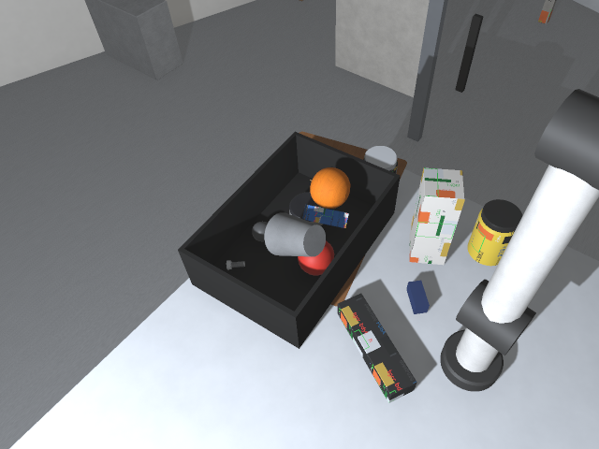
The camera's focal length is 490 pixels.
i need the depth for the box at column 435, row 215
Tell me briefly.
Roughly 88.2 cm from the viewpoint.
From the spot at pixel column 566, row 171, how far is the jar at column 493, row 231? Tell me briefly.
That's roughly 43.4 cm.
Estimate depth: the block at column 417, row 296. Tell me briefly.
92.3 cm, roughly.
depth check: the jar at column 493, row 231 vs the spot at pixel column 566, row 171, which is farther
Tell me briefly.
Looks like the jar at column 493, row 231.
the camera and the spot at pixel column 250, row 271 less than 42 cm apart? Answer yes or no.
no
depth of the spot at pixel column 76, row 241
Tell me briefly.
220.6 cm, roughly.
